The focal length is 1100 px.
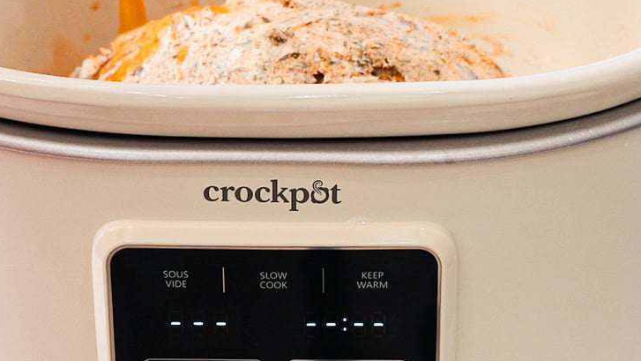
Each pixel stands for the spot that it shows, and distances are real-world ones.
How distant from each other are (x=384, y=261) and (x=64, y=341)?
6.3 inches

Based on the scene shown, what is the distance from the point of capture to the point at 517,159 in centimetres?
49

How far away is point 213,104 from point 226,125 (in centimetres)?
2

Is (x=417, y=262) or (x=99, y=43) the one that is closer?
(x=417, y=262)

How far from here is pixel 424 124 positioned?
1.56 ft

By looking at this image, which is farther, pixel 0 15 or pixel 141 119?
pixel 0 15

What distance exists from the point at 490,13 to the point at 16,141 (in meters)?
0.48

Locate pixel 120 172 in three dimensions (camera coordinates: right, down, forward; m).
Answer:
(-0.09, 0.00, 0.49)

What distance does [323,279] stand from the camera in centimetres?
51

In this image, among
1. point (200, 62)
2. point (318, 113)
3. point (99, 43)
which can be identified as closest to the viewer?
point (318, 113)

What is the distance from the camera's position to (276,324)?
1.72ft

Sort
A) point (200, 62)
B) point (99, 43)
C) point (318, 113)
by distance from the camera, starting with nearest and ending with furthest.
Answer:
point (318, 113)
point (200, 62)
point (99, 43)

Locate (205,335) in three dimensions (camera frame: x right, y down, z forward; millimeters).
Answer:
(-55, 75, 527)

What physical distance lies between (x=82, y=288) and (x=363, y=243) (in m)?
0.14

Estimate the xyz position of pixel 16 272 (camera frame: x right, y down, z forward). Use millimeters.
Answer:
(-144, 44, 518)

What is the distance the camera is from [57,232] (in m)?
0.51

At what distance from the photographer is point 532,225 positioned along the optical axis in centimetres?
51

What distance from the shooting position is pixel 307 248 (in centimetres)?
50

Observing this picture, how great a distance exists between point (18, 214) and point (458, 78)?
0.31m

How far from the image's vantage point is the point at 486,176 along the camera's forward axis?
489mm

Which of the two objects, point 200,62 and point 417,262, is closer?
point 417,262

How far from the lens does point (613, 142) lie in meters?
0.50

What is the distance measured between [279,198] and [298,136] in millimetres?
31
